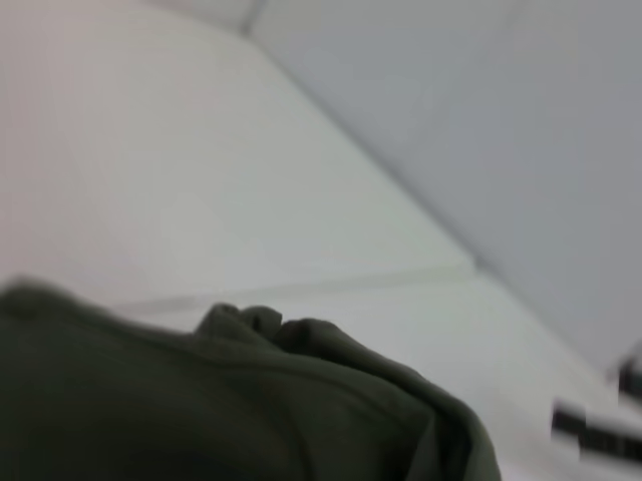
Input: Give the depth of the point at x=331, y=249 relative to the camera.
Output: Maybe 573 millimetres.
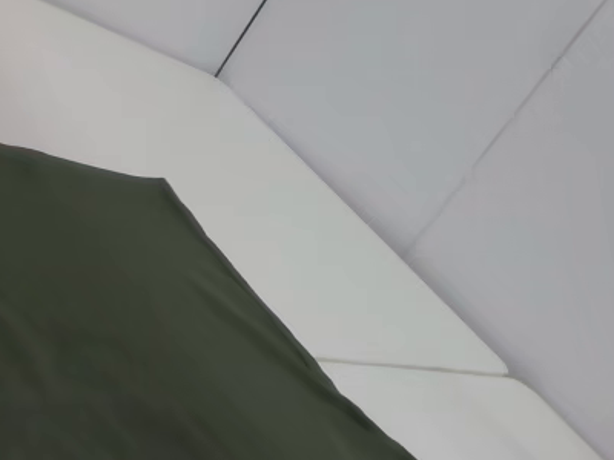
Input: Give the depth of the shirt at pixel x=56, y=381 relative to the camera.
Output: Maybe 458 millimetres.
